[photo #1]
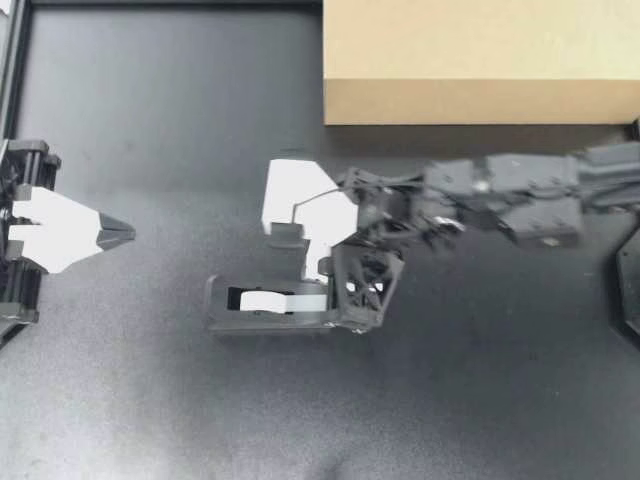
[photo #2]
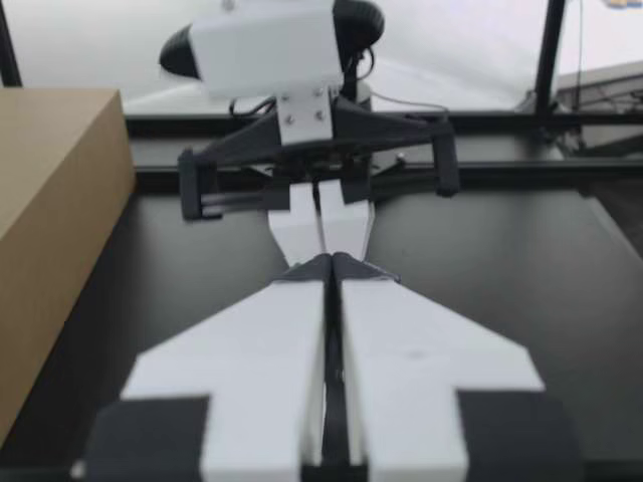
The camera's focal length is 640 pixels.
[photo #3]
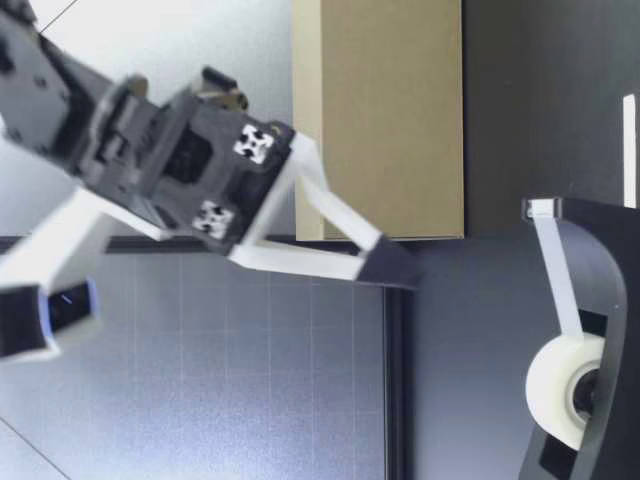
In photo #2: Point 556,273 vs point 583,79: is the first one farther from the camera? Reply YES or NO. NO
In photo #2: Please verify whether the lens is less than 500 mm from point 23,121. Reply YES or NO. NO
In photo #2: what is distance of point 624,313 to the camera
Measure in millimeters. 556
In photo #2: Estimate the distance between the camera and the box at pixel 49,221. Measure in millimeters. 516
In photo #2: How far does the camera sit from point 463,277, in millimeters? 605
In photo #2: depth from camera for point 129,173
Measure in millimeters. 731
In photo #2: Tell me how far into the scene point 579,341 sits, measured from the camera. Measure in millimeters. 526
